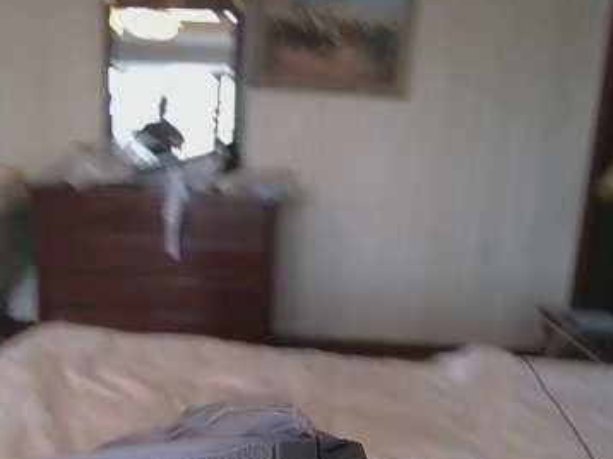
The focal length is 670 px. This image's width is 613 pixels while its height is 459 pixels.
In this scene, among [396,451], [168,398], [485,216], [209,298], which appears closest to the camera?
[396,451]

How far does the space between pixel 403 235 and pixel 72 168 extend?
5.662 ft

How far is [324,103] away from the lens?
356.7 cm

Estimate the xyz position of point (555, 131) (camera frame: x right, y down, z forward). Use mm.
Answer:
(1284, -500, 3571)

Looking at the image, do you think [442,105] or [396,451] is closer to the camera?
[396,451]

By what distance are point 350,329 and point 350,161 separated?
918 millimetres

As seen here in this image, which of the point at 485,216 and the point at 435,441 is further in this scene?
the point at 485,216

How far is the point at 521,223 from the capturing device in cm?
363.4

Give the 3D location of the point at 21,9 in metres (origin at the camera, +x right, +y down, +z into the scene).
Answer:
(-1.473, -1.131, 3.514)

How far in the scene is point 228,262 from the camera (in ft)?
10.404

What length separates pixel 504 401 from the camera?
1322 mm

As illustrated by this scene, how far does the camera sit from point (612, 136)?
345.7cm

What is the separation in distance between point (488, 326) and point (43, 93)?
2705 mm

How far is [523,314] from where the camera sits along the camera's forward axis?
3691 mm

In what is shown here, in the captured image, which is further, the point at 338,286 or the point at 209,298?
the point at 338,286

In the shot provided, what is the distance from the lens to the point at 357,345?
12.120ft

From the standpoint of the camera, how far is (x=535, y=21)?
11.505 feet

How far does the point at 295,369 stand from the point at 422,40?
2408mm

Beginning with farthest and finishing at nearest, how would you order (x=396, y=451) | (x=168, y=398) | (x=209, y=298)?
(x=209, y=298), (x=168, y=398), (x=396, y=451)

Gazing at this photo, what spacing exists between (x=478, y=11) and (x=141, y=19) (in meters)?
1.696

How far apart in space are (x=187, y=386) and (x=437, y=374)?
644 mm

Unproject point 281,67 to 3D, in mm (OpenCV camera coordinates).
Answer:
(-130, -822, 3533)

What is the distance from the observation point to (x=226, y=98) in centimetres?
352.3
